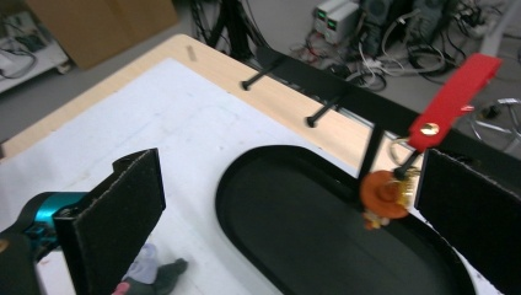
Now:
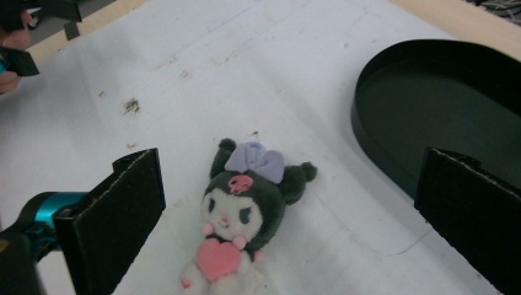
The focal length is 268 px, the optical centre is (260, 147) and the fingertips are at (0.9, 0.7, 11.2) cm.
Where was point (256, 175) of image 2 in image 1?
[132, 281]
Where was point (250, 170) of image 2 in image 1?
[128, 277]
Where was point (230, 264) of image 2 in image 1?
out of view
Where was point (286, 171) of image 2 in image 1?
[160, 271]
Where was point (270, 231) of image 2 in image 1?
out of view
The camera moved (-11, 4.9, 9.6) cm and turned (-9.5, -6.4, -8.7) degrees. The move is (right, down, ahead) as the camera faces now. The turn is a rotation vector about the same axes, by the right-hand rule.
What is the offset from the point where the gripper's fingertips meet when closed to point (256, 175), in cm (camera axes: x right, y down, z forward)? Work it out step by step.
In image 1: (132, 281)
Lens distortion: small
Without the rotation = (132, 281) rotated by (9.5, 6.4, 8.7) degrees = (160, 209)
Shift in x = 160 - 256 = -96 px
Pixels from centre = 160 - 260 = -100 px
Depth = (focal length * move right - pixels from centre * move ahead) / shift = (268 * (-11) - (-100) * 9.6) / (-96) = (-2948 - (-960)) / (-96) = -1988 / (-96) = 20.7 cm
Right of the camera = (x - centre x) * depth / focal length = (256 - 260) * 20.7 / 268 = -0.3 cm
Down from the camera = (y - centre y) * depth / focal length = (175 - 147) * 20.7 / 268 = 2.2 cm
Offset = (right, down, depth) - fingertips = (-0.3, 2.2, 20.7) - (0.9, 0.7, 11.2) = (-1.2, 1.5, 9.5) cm
Between the fingers? no
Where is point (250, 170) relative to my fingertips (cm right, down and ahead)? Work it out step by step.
In image 1: (128, 277)
Lens distortion: small
Without the rotation = (128, 277) rotated by (9.5, 6.4, 8.7) degrees = (157, 205)
Shift in x = 157 - 250 = -93 px
Pixels from centre = 157 - 260 = -103 px
Depth = (focal length * move right - pixels from centre * move ahead) / shift = (268 * (-11) - (-103) * 9.6) / (-93) = (-2948 - (-988.8)) / (-93) = -1959.2 / (-93) = 21.1 cm
Right of the camera = (x - centre x) * depth / focal length = (250 - 260) * 21.1 / 268 = -0.8 cm
Down from the camera = (y - centre y) * depth / focal length = (170 - 147) * 21.1 / 268 = 1.8 cm
Offset = (right, down, depth) - fingertips = (-0.8, 1.8, 21.1) - (0.9, 0.7, 11.2) = (-1.7, 1.1, 9.9) cm
Between the fingers? no
